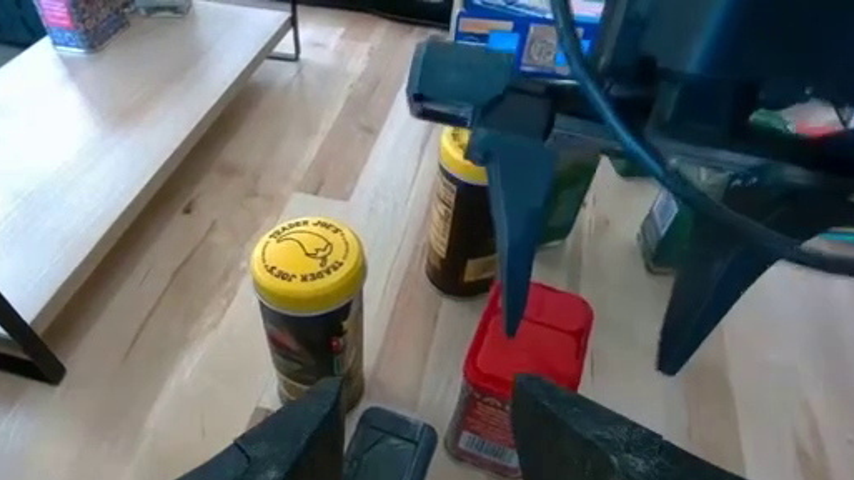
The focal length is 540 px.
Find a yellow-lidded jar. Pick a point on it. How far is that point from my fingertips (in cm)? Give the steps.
Where the fingertips would meet: pixel (422, 400), depth ≈ 11.0 cm
Yellow-lidded jar: pixel (308, 259), depth ≈ 22.5 cm
Ahead = object depth − fingertip depth = 22.5 − 11.0 = 11.5 cm
Right of the fingertips ≈ -3.7 cm
Down from the fingertips ≈ -3.8 cm
Distance = √(ahead² + right² + down²) = √(11.5² + (-3.7)² + (-3.8)²) = 12.7 cm
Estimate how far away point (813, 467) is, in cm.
28.8
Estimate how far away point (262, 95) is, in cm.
51.7
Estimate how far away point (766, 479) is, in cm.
28.4
